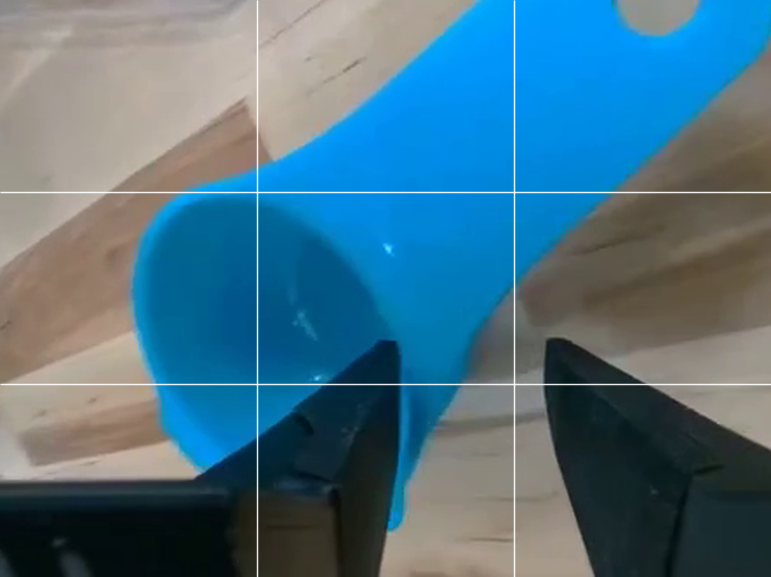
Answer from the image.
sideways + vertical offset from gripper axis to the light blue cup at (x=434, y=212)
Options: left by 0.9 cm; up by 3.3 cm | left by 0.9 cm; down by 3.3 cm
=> left by 0.9 cm; up by 3.3 cm
